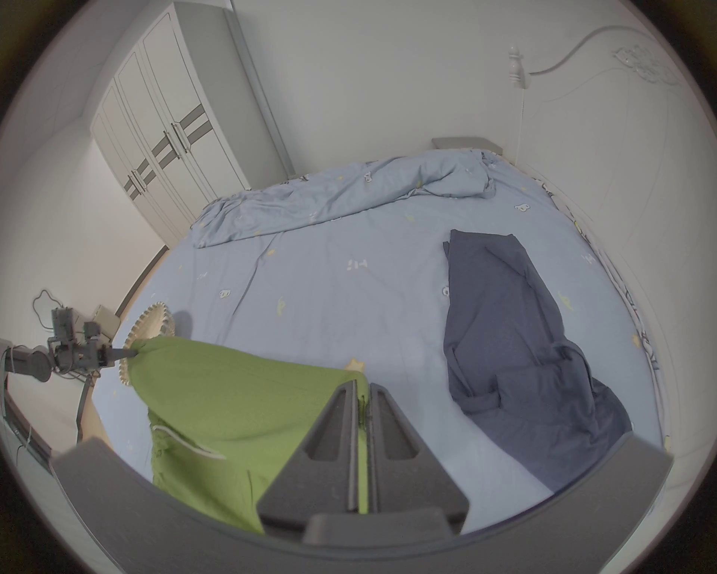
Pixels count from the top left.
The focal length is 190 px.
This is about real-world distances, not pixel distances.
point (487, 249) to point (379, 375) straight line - 0.36 m
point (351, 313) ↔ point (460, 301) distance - 0.20 m
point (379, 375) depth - 0.28 m
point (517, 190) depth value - 0.52 m
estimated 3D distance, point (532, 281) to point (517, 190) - 0.46 m
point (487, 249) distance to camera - 0.39 m
